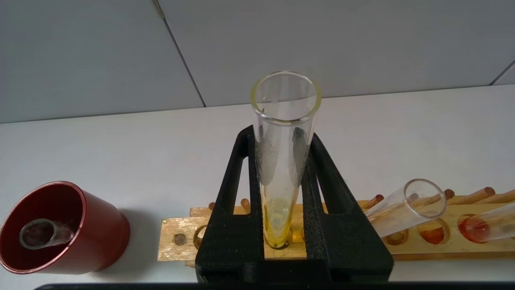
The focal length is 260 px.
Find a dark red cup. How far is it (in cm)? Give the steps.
Position in the image: (96, 230)
Edge pixels: (65, 181), (65, 274)
Span in pixels = 274 - 181 = 93 px
Physical span ≈ 8.6 cm
Distance from the camera = focal length × physical span / span in pixels = 260 × 8.6 / 93 = 24.0 cm
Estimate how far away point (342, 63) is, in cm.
31.5
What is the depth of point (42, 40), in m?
0.284
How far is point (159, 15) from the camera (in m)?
0.257
